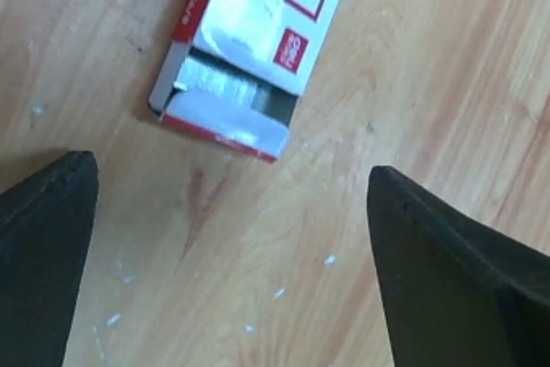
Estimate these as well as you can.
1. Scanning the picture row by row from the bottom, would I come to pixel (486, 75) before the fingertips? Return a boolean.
false
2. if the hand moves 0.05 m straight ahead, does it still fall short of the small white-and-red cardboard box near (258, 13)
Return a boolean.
false
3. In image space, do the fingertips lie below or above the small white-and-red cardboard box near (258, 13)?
below
